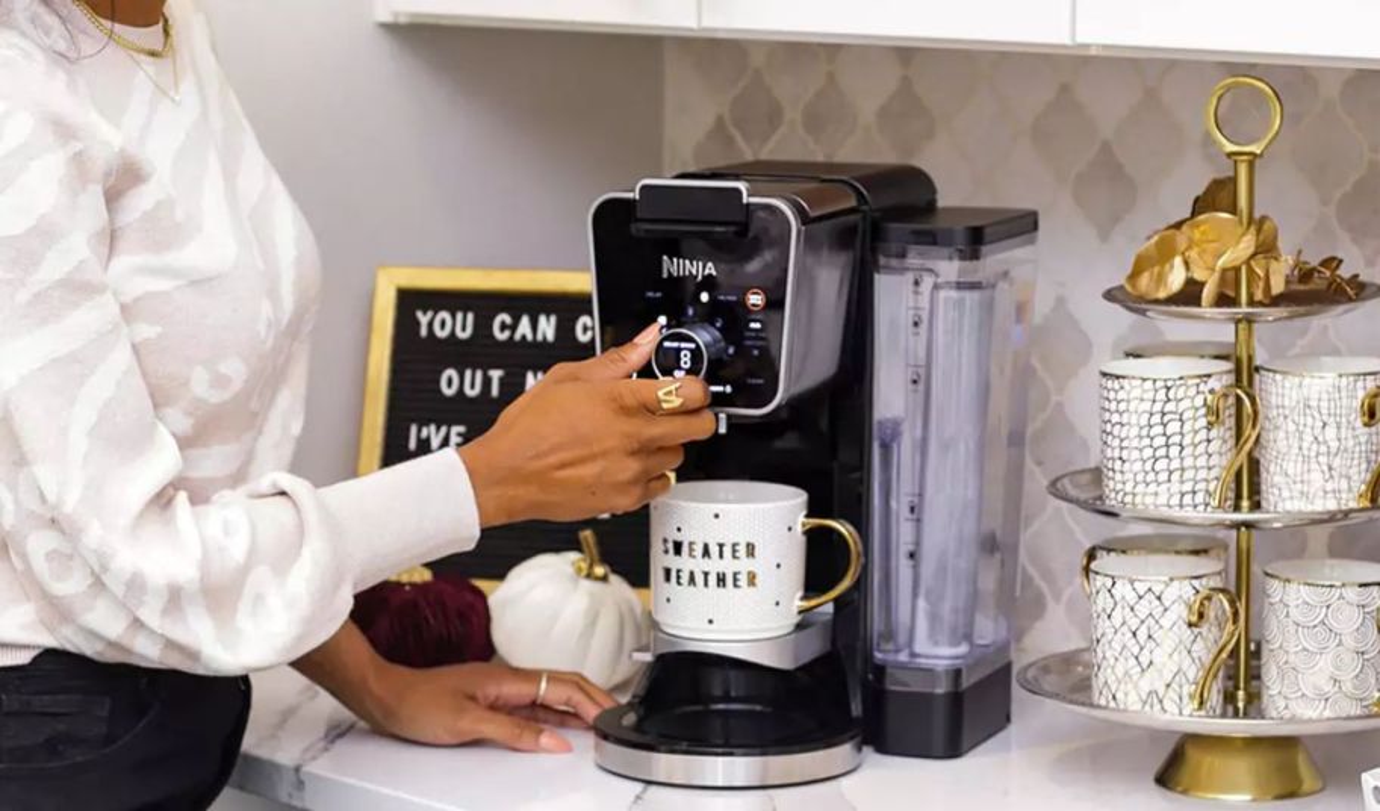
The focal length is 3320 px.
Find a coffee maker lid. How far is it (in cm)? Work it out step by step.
Pixel: (823, 173)
Opposite edges: (678, 176), (935, 191)
Span in the image = √((935 - 678)² + (191 - 176)²) = 257 px
True span ≈ 15.7 cm
Depth = focal length × true span / span in the image = 3320 × 15.7 / 257 = 202.8 cm
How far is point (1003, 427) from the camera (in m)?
2.052
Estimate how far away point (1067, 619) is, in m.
2.299
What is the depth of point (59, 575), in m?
1.764
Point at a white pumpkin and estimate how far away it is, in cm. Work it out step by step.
Pixel: (569, 616)
Opposite edges: (491, 595), (646, 639)
Span in the image = √((646 - 491)² + (639 - 595)²) = 161 px
True span ≈ 10.5 cm
Depth = focal length × true span / span in the image = 3320 × 10.5 / 161 = 216.5 cm
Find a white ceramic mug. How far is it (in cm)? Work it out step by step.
Pixel: (737, 559)
Opposite edges: (651, 566), (861, 549)
Span in the image = √((861 - 651)² + (566 - 549)²) = 211 px
True span ≈ 12.5 cm
Depth = focal length × true span / span in the image = 3320 × 12.5 / 211 = 196.7 cm
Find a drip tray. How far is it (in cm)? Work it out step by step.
Pixel: (722, 746)
Opposite edges: (595, 740), (861, 749)
Span in the image = √((861 - 595)² + (749 - 740)²) = 266 px
True span ≈ 15.7 cm
Depth = focal length × true span / span in the image = 3320 × 15.7 / 266 = 196.0 cm
